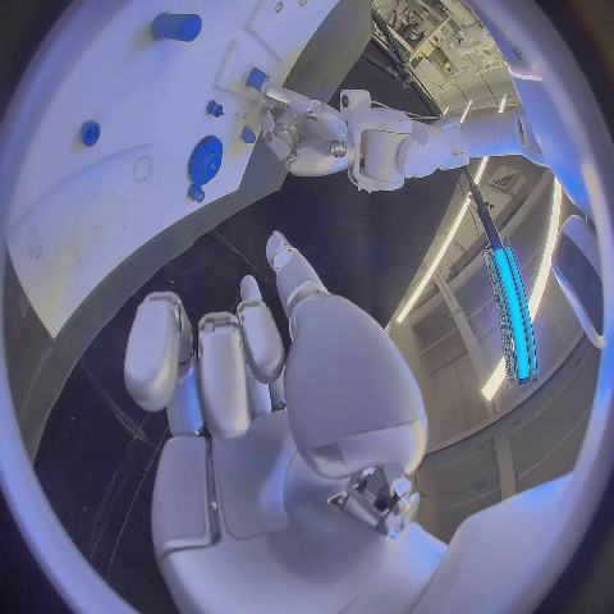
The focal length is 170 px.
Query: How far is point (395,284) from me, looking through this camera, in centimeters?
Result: 123.7 cm
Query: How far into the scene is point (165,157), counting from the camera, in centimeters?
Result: 12.7 cm
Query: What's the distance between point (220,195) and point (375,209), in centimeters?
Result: 99.7 cm
